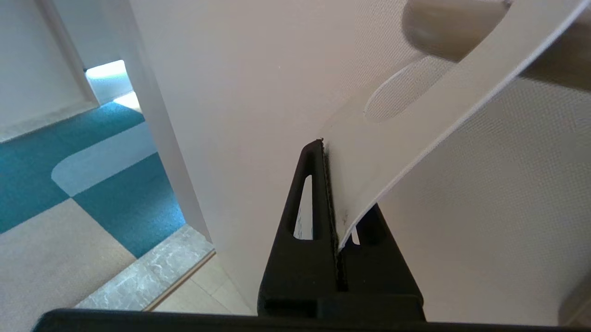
Camera-to-pixel (x=87, y=21) range? Answer: Relative to the camera, pixel (x=87, y=21) sits at a depth of 238.6 centimetres.
Is pixel (x=180, y=251) out past 200 centimetres from the camera? Answer: nope
What is the range offset of pixel (x=123, y=204) behind pixel (x=70, y=291)? Answer: Along the optical axis, pixel (x=123, y=204) is offset behind pixel (x=70, y=291) by 37.9 centimetres.
From where this photo was taken, how far away is pixel (x=241, y=272)? Answer: In this image, the depth of pixel (x=241, y=272) is roughly 90.4 centimetres.
Give the 3D distance separating pixel (x=241, y=272) and pixel (x=70, y=291). Answer: The segment joining pixel (x=241, y=272) and pixel (x=70, y=291) has a length of 76.3 centimetres.
How far is pixel (x=275, y=116) away from pixel (x=123, y=204)? Answer: In the real scene, pixel (x=275, y=116) and pixel (x=123, y=204) are separated by 149.1 centimetres, point to point.
Tell me the distance between pixel (x=87, y=21) and pixel (x=391, y=18). Answer: A straight line from pixel (x=87, y=21) to pixel (x=391, y=18) would be 302.5 centimetres long.
